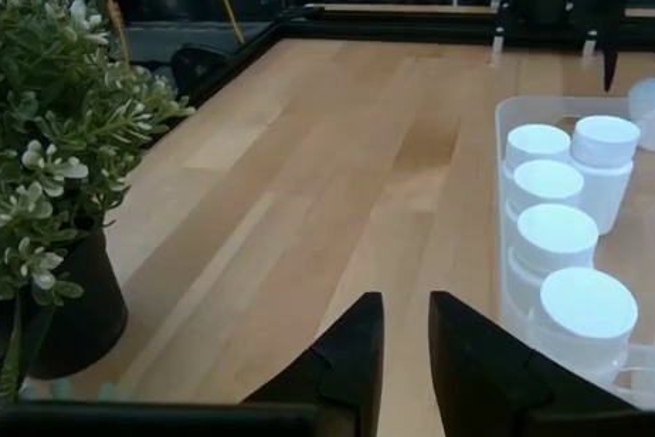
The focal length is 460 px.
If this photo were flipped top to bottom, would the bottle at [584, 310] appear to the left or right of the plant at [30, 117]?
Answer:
right
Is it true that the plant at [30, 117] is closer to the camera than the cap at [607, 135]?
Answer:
yes
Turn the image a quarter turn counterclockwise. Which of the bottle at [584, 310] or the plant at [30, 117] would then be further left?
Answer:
the plant
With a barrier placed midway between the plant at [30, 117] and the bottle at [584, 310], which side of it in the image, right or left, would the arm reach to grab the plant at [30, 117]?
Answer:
left
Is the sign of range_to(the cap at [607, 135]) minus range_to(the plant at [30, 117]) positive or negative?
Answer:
positive
